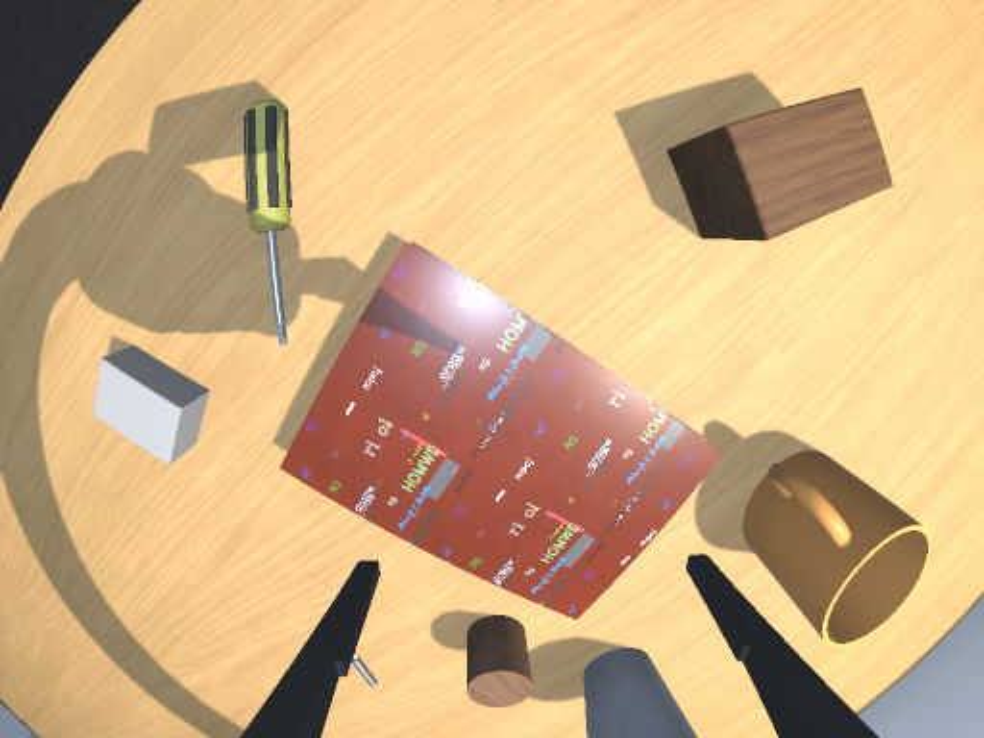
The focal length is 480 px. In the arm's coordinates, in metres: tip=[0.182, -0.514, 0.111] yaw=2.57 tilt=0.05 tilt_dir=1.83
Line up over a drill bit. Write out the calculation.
Drill bit: pixel (364, 671)
Going straight down, the gripper lands at: (505, 401)
Gap right in the image ≈ -0.094 m
Gap up in the image ≈ -0.208 m
Image right, in the arm's axes = (cos(yaw), sin(yaw)) = (cos(2.57), sin(2.57)) = (-0.841, 0.541)
Image up, in the arm's axes = (-sin(yaw), cos(yaw)) = (-0.541, -0.841)
Move = gap right × image right + gap up × image up = -0.094 × (-0.841, 0.541) + (-0.208) × (-0.541, -0.841) = (0.192, 0.124) m
New position = tip + move = (0.182, -0.514) + (0.192, 0.124) = (0.374, -0.390) m
Length of the move = √(0.192² + 0.124²) = 0.229 m
Lined up to begin with (within 0.02 m)? 0.229 ≥ 0.02, so no
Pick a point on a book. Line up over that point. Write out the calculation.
Book: pixel (492, 441)
Going straight down, the gripper lands at: (505, 401)
Gap right in the image ≈ -0.006 m
Gap up in the image ≈ -0.019 m
Image right, in the arm's axes = (cos(yaw), sin(yaw)) = (cos(2.57), sin(2.57)) = (-0.841, 0.541)
Image up, in the arm's axes = (-sin(yaw), cos(yaw)) = (-0.541, -0.841)
Move = gap right × image right + gap up × image up = -0.006 × (-0.841, 0.541) + (-0.019) × (-0.541, -0.841) = (0.015, 0.013) m
New position = tip + move = (0.182, -0.514) + (0.015, 0.013) = (0.197, -0.501) m
Length of the move = √(0.015² + 0.013²) = 0.01985 m
Lined up to begin with (within 0.02 m)? 0.01985 < 0.02, so yes
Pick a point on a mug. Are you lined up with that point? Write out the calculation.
Mug: pixel (829, 562)
Going straight down, the gripper lands at: (505, 401)
Gap right in the image ≈ 0.158 m
Gap up in the image ≈ -0.068 m
Image right, in the arm's axes = (cos(yaw), sin(yaw)) = (cos(2.57), sin(2.57)) = (-0.841, 0.541)
Image up, in the arm's axes = (-sin(yaw), cos(yaw)) = (-0.541, -0.841)
Move = gap right × image right + gap up × image up = 0.158 × (-0.841, 0.541) + (-0.068) × (-0.541, -0.841) = (-0.096, 0.143) m
New position = tip + move = (0.182, -0.514) + (-0.096, 0.143) = (0.086, -0.371) m
Length of the move = √((-0.096)² + 0.143²) = 0.172 m
Lined up (within 0.02 m)? 0.172 ≥ 0.02, so no
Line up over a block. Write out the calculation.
Block: pixel (783, 168)
Going straight down, the gripper lands at: (505, 401)
Gap right in the image ≈ 0.106 m
Gap up in the image ≈ 0.106 m
Image right, in the arm's axes = (cos(yaw), sin(yaw)) = (cos(2.57), sin(2.57)) = (-0.841, 0.541)
Image up, in the arm's axes = (-sin(yaw), cos(yaw)) = (-0.541, -0.841)
Move = gap right × image right + gap up × image up = 0.106 × (-0.841, 0.541) + 0.106 × (-0.541, -0.841) = (-0.146, -0.032) m
New position = tip + move = (0.182, -0.514) + (-0.146, -0.032) = (0.036, -0.546) m
Length of the move = √((-0.146)² + (-0.032)²) = 0.149 m
Lined up to begin with (within 0.02 m)? 0.149 ≥ 0.02, so no
